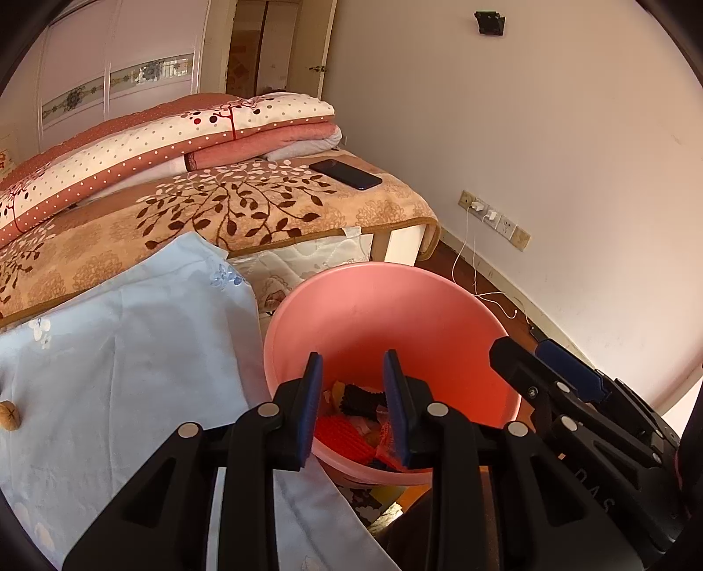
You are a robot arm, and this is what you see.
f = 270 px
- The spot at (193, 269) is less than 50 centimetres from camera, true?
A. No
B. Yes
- B
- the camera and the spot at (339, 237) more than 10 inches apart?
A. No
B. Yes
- B
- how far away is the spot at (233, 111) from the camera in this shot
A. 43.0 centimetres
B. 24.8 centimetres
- A
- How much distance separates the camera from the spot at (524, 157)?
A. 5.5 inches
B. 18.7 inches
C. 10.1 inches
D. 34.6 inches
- D
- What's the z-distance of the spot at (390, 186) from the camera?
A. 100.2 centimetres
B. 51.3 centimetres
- B
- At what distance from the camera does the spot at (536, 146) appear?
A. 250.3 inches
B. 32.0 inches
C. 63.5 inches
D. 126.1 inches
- B
